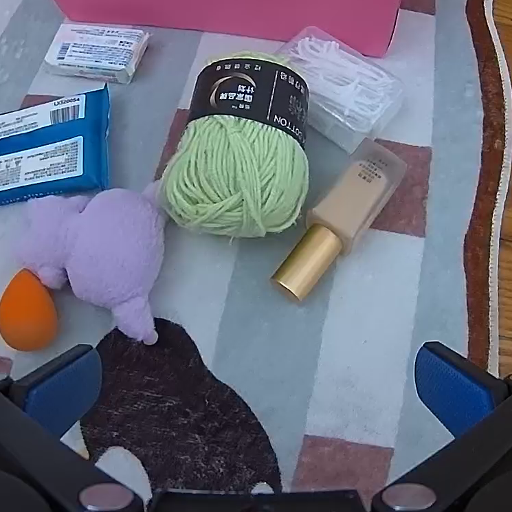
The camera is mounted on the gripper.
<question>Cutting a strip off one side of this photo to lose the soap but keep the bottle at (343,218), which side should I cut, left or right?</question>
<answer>left</answer>
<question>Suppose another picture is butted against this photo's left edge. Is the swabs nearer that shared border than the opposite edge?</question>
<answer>no</answer>
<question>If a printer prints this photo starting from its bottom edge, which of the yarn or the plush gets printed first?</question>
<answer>the plush</answer>
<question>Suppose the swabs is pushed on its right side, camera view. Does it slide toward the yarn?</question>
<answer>yes</answer>
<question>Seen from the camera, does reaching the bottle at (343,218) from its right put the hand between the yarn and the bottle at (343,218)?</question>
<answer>no</answer>
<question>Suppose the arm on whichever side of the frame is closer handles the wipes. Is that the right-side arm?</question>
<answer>no</answer>
